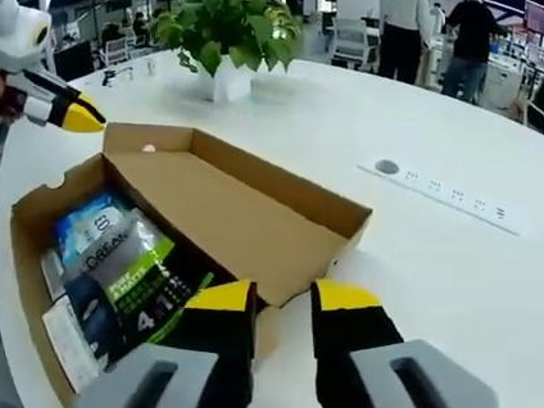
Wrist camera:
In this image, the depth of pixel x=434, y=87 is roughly 236.8cm.
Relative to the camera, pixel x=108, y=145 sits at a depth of 30.2cm.
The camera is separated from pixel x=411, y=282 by 25.3cm.
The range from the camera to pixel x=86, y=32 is 408.4cm.
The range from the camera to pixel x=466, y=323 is 20.3cm.
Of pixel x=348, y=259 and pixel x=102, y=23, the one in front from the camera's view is pixel x=348, y=259.
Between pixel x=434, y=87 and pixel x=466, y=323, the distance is 300.4cm.
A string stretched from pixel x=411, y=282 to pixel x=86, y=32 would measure 692.3cm.
